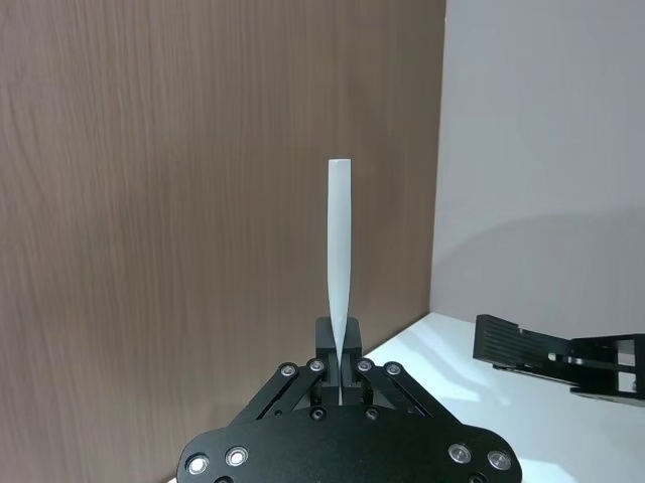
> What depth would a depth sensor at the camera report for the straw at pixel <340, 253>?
15.6 cm
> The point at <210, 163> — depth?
39.0 cm
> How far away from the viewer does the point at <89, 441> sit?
33.8 cm
